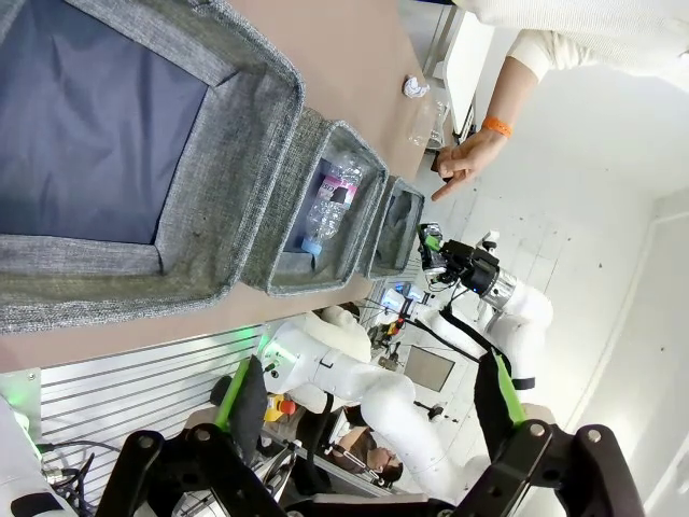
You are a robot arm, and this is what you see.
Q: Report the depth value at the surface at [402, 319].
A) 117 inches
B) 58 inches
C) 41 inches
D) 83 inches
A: D
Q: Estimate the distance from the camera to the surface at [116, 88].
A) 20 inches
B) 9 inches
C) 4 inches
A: B
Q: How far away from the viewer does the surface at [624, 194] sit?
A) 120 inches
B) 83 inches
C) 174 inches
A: A
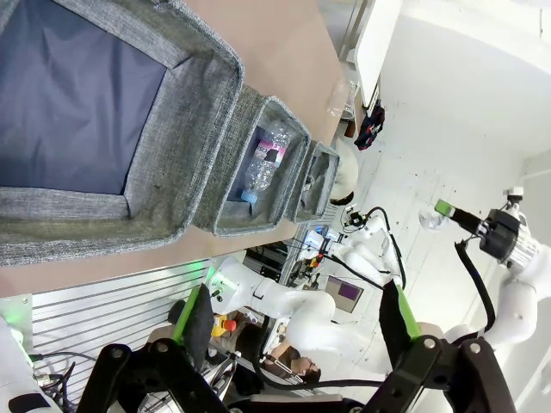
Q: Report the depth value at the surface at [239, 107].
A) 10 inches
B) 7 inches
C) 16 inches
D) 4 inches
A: C
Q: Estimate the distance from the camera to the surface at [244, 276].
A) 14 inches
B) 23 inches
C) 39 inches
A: C
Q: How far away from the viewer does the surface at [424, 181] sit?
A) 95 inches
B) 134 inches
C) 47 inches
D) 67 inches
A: B
